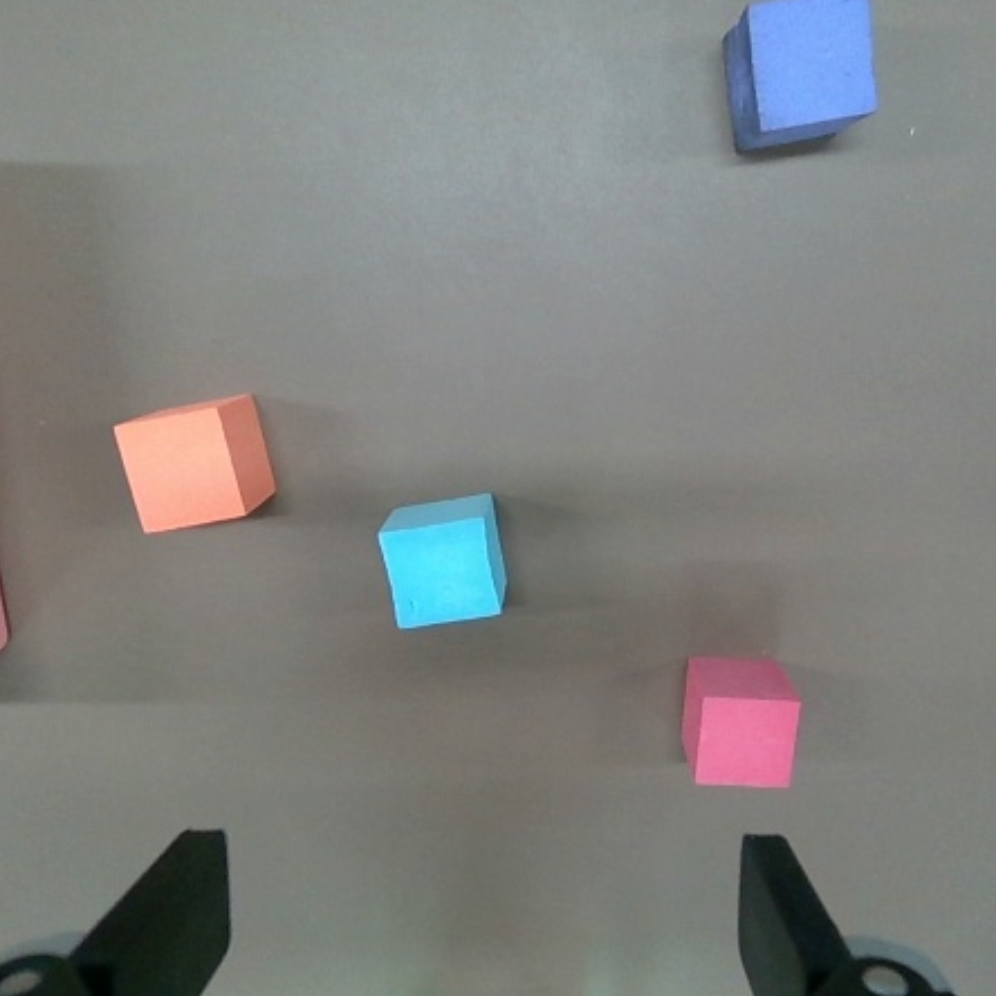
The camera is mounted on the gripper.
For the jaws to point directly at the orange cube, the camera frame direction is up.
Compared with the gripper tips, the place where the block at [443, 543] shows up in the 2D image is higher.
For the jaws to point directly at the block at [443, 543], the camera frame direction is up.
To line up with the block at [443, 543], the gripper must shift left.
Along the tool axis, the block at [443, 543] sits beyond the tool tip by 12.7 inches.
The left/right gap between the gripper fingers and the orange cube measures 7.1 inches left.
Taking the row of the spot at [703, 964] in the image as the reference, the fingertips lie above it.
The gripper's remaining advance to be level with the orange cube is 12.5 inches.
